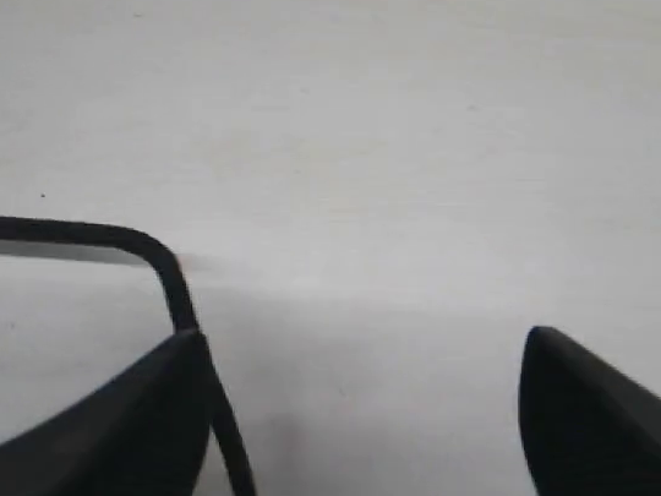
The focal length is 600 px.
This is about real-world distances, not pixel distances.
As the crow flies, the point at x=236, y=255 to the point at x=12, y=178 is 3.1 inches.
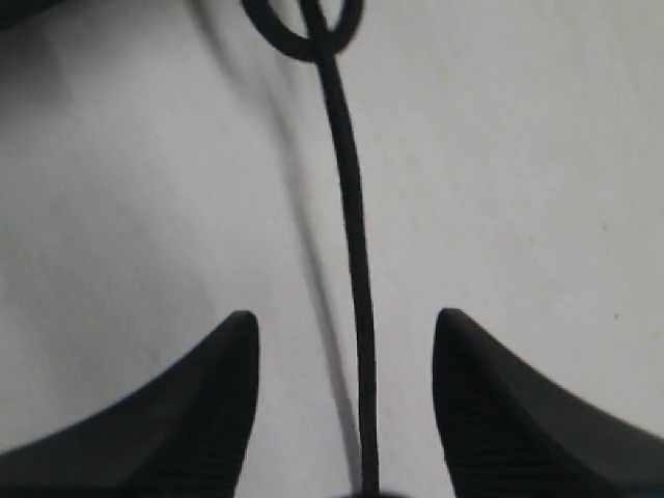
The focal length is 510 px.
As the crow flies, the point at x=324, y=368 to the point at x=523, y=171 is 5.3 inches.
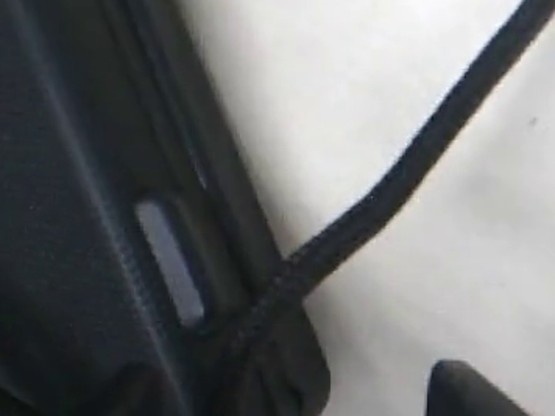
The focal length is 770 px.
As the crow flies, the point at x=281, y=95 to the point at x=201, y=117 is 1.1 inches.
